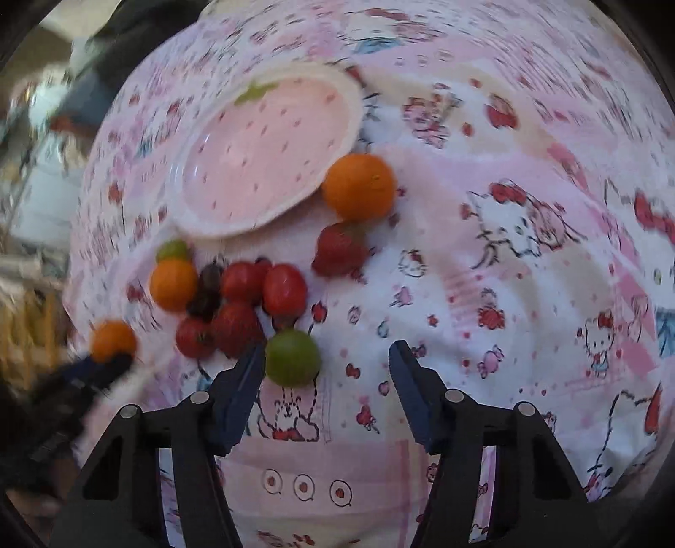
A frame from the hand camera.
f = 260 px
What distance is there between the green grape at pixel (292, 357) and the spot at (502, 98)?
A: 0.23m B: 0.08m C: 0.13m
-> A: 0.23m
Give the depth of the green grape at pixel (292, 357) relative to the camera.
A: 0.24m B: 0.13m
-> B: 0.13m
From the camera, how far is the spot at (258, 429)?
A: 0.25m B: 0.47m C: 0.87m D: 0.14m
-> D: 0.14m
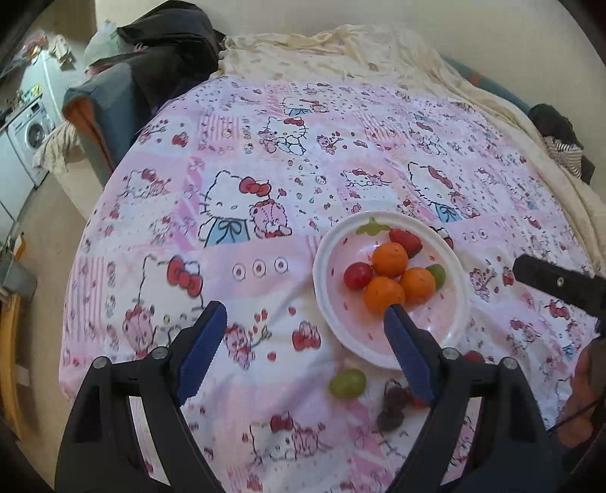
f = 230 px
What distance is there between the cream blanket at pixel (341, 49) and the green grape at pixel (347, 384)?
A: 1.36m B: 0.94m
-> A: 1.36m
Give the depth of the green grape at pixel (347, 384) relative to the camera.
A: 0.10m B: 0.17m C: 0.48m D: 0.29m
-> B: 0.17m
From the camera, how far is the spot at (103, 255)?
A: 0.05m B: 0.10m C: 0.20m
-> C: 0.20m
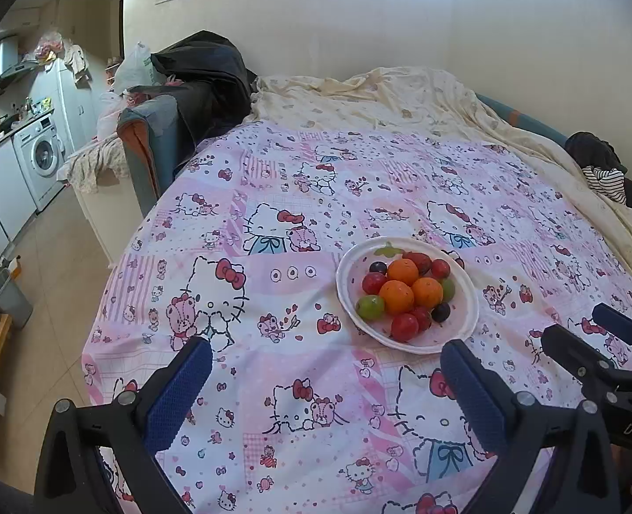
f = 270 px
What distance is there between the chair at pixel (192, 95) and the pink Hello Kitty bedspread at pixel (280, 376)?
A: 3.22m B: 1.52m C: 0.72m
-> C: 0.72m
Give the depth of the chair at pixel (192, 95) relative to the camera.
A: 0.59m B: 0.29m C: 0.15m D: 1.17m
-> A: 0.59m
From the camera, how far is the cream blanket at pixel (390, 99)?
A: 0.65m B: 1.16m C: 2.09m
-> B: 1.16m
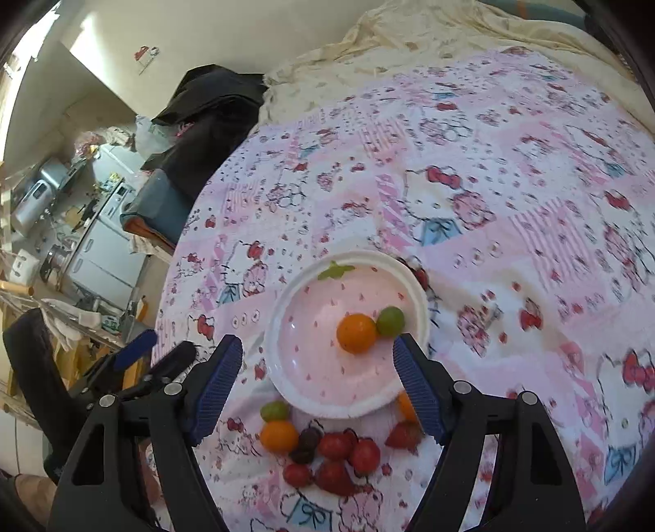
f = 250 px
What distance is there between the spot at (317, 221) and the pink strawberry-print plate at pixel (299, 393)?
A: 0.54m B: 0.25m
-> B: 0.25m
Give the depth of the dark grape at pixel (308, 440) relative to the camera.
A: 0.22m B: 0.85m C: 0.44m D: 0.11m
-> A: 0.22m
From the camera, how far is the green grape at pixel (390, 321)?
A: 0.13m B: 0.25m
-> B: 0.25m
